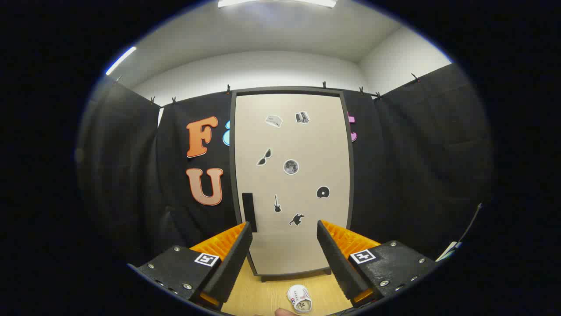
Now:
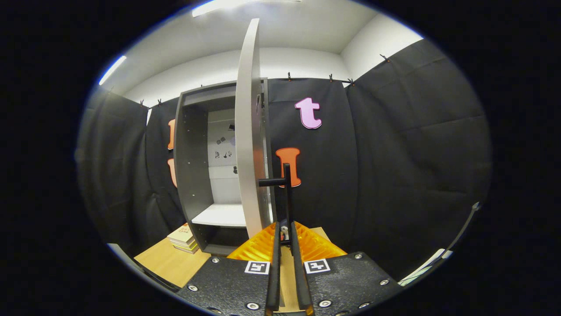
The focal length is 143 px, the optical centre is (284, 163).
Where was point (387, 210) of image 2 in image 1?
[407, 214]
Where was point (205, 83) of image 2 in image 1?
[230, 84]
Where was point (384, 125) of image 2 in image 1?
[409, 141]
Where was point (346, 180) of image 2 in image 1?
[375, 188]
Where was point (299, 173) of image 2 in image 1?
hidden
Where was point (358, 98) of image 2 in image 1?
[386, 113]
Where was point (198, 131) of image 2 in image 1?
hidden
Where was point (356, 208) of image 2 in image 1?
[380, 213]
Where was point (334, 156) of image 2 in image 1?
[366, 167]
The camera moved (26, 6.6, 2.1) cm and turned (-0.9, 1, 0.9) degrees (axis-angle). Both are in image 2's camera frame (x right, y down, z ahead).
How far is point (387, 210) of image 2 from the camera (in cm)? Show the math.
In image 1: (407, 214)
Lens distortion: too large to triangulate
Depth ~ 70.9 cm
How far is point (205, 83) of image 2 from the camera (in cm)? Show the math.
In image 1: (230, 84)
Lens distortion: too large to triangulate
Depth ~ 93.8 cm
